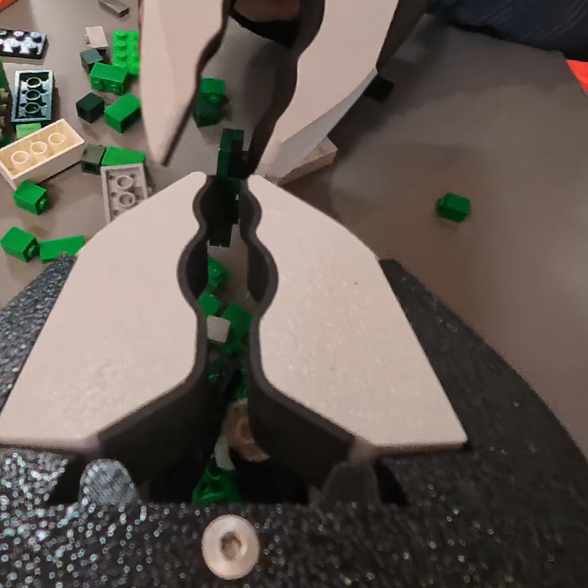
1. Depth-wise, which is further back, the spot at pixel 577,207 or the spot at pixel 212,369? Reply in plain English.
Comparing the spot at pixel 212,369 and the spot at pixel 577,207, the more distant object is the spot at pixel 577,207.
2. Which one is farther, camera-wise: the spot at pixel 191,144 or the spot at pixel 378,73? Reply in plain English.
When the spot at pixel 191,144 and the spot at pixel 378,73 are compared by camera distance, the farther is the spot at pixel 378,73.
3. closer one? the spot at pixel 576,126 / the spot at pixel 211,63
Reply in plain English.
From the camera's viewpoint, the closer of the spot at pixel 576,126 and the spot at pixel 211,63 is the spot at pixel 211,63.
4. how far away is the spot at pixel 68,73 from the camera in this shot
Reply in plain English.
From where the picture was taken, the spot at pixel 68,73 is about 20.1 centimetres away.
